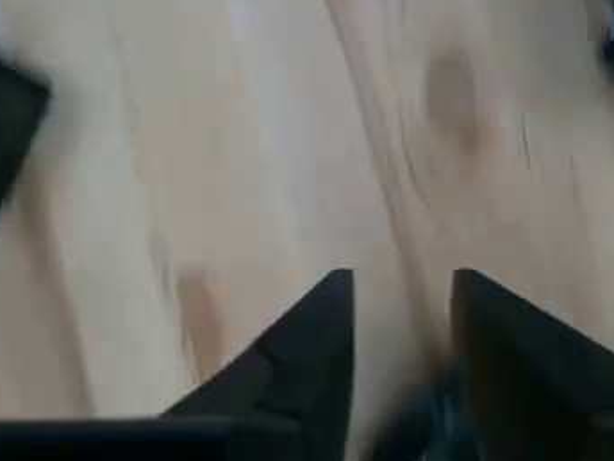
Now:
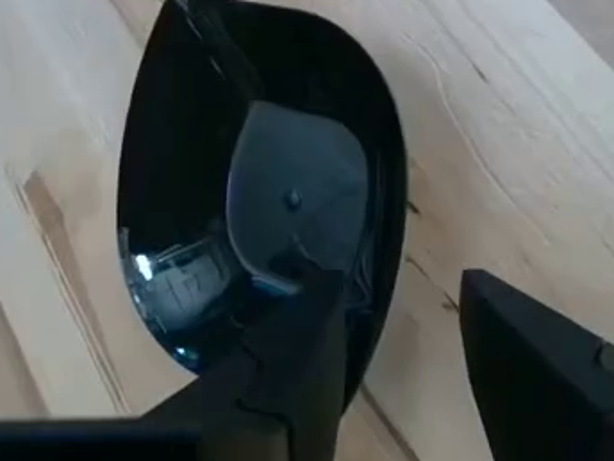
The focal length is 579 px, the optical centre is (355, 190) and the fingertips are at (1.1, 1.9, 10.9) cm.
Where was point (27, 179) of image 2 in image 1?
[183, 270]
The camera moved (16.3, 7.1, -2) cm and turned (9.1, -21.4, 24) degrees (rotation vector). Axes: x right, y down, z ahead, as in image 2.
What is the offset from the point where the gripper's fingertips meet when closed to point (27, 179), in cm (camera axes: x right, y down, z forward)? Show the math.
Match in image 1: (183, 270)
Lens distortion: small
Without the rotation = (183, 270) rotated by (-9.1, 21.4, -24) degrees = (463, 381)
Disparity in x = 463 - 27 = 436 px
Pixels from centre = 463 - 355 = 108 px
Depth = (focal length * move right - pixels from centre * move ahead) / disparity = (579 * 16.3 - 108 * (-2)) / 436 = (9437.7 - (-216)) / 436 = 9653.7 / 436 = 22.1 cm
Right of the camera = (x - centre x) * depth / focal length = (27 - 355) * 22.1 / 579 = -12.5 cm
Down from the camera = (y - centre y) * depth / focal length = (179 - 190) * 22.1 / 579 = -0.4 cm
Offset = (right, down, depth) - fingertips = (-12.5, -0.4, 22.1) - (1.1, 1.9, 10.9) = (-13.6, -2.3, 11.2) cm
Between the fingers? no
